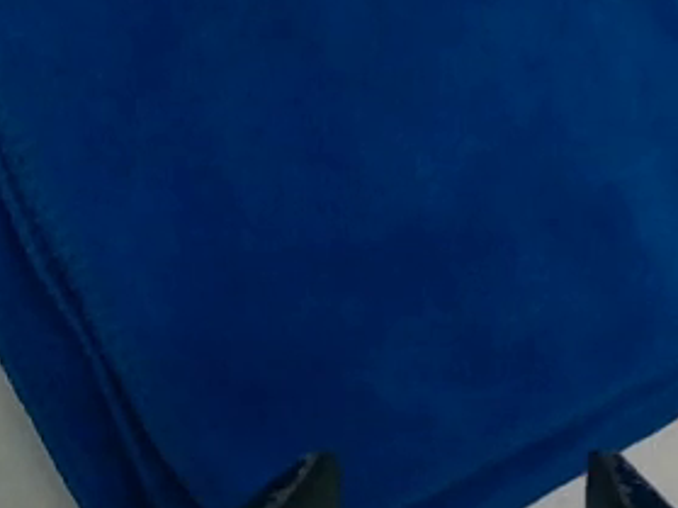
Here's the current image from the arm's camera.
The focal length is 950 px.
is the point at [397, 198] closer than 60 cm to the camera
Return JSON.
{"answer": true}
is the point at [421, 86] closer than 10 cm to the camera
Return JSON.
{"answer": false}
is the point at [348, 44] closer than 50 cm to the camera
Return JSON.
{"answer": true}
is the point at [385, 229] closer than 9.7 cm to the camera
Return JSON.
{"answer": false}
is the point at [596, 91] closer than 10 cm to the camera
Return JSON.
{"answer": false}
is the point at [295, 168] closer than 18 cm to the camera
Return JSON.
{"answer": false}
